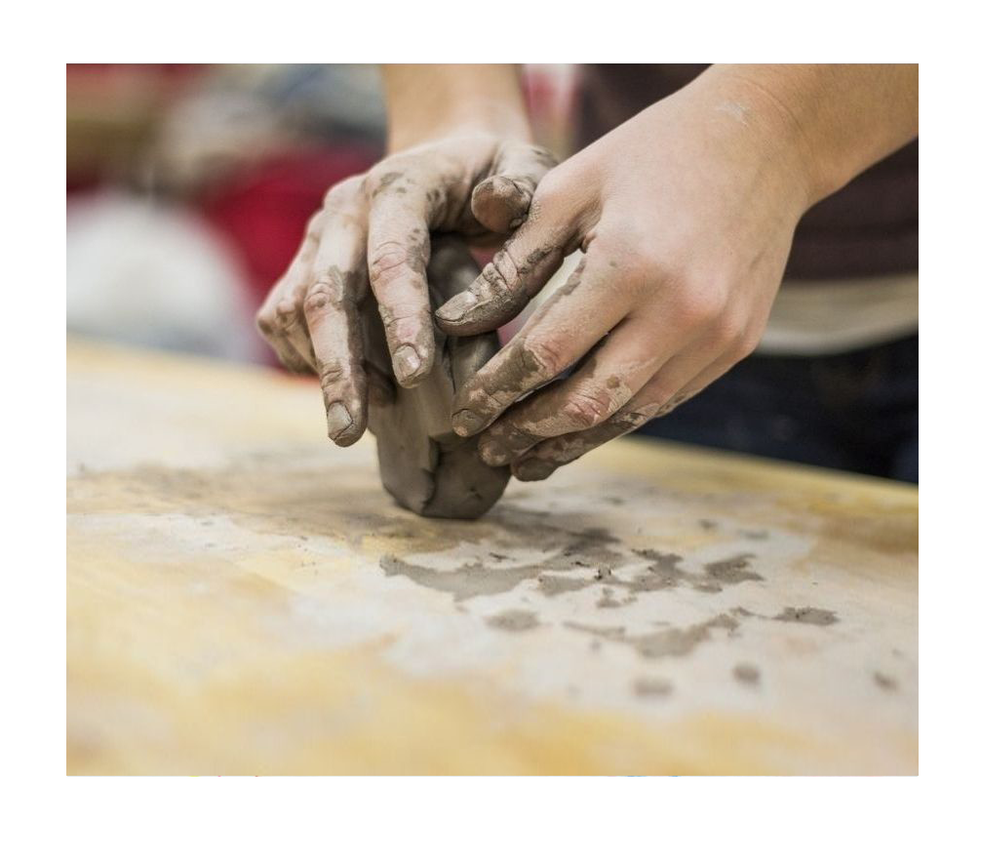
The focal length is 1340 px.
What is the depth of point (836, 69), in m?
0.528
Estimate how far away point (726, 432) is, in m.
0.752
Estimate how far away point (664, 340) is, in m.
0.493
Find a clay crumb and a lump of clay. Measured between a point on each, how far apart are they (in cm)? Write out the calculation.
Clay crumb: pixel (807, 616), depth: about 47.5 cm
Lump of clay: pixel (429, 405), depth: about 52.4 cm
Difference in the image plane: about 15.6 cm
Depth difference = 52.4 - 47.5 = 4.9 cm
Straight-line distance = sqrt(difference in the image plane^2 + depth difference^2) = sqrt(15.6^2 + 4.9^2) = 16.4 cm
